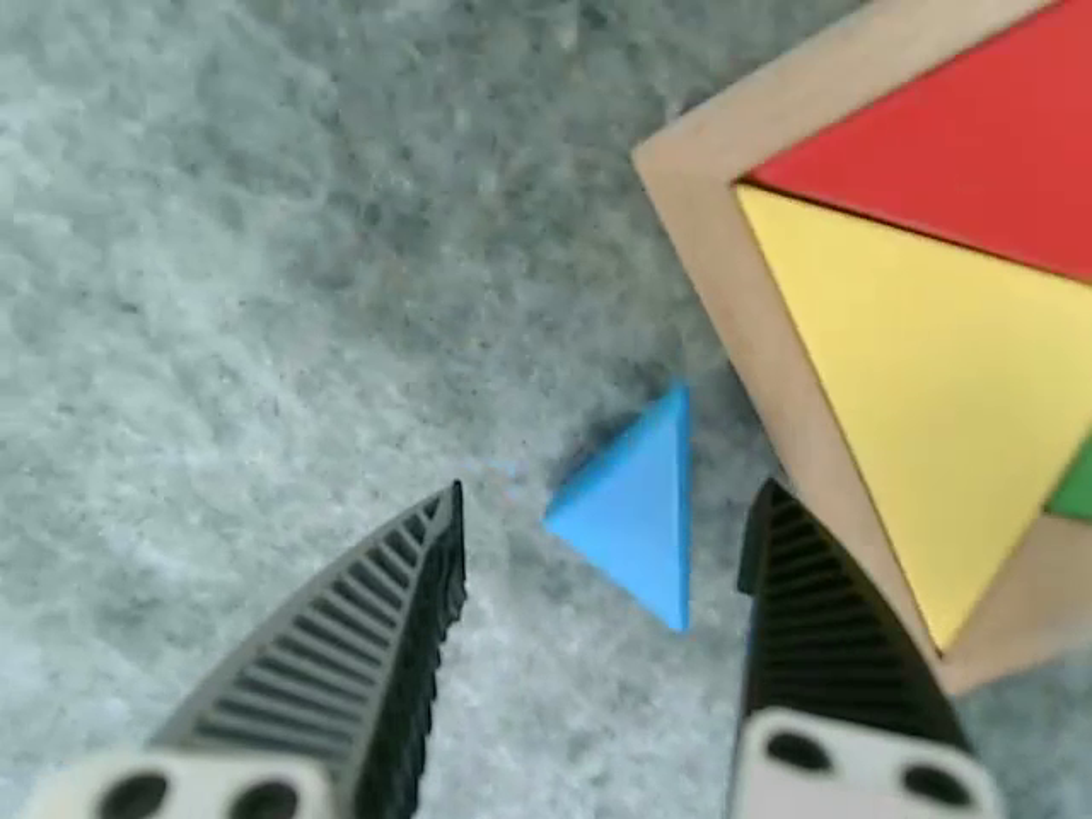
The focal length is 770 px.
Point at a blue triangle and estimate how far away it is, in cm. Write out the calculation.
Location: (635, 505)
Endpoints: (548, 505), (690, 505)
Size in the image = 690 - 548 = 142 px
True size: about 2.4 cm
Distance = focal length * true size / size in the image = 770 * 2.4 / 142 = 13.0 cm
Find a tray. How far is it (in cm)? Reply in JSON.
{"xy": [717, 256], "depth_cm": 11.6}
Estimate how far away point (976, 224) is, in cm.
10.7
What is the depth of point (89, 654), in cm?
15.8
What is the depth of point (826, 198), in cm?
10.5
